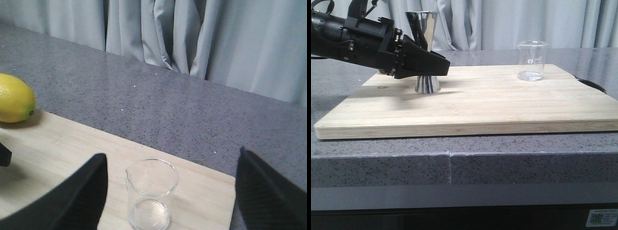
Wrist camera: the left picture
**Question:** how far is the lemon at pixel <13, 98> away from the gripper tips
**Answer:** Roughly 0.326 metres.

